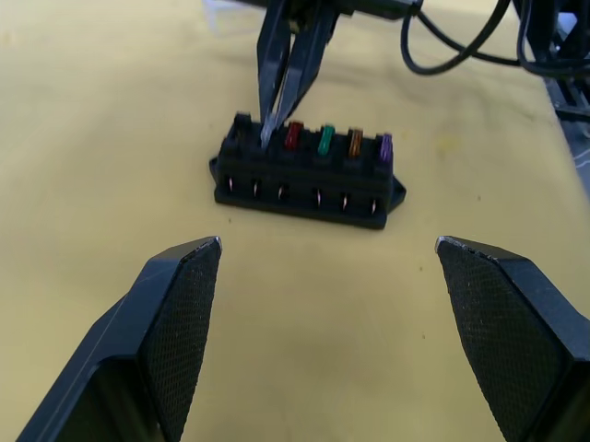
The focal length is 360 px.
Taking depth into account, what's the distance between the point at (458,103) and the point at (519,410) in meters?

0.262

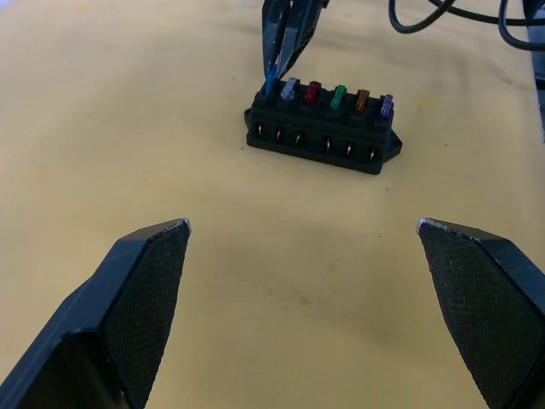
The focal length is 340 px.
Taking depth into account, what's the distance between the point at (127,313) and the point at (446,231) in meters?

0.079

